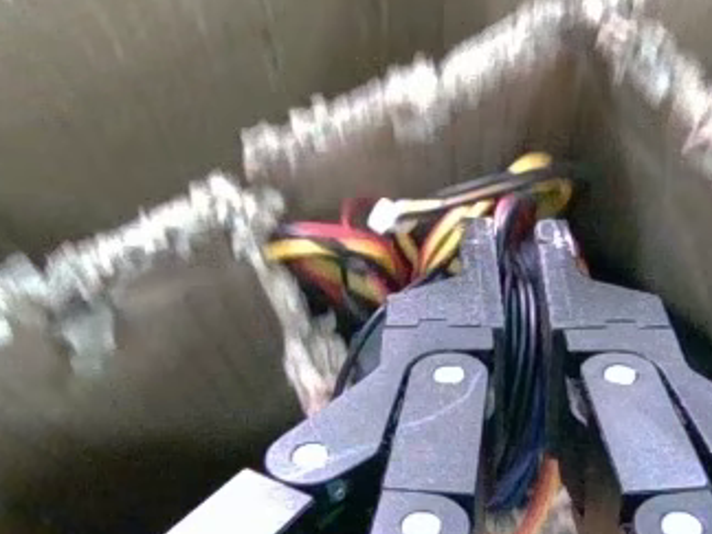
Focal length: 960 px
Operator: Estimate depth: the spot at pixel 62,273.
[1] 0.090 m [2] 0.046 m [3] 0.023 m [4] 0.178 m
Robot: 4
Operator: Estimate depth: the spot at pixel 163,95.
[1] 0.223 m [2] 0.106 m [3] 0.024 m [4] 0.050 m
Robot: 1
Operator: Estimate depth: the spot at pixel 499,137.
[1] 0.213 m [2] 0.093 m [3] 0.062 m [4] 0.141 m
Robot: 1
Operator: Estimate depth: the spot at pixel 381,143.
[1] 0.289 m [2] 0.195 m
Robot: 2
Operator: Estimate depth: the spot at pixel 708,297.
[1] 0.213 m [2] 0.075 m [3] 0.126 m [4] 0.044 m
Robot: 1
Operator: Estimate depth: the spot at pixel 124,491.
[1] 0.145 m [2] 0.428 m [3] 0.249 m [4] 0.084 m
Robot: 3
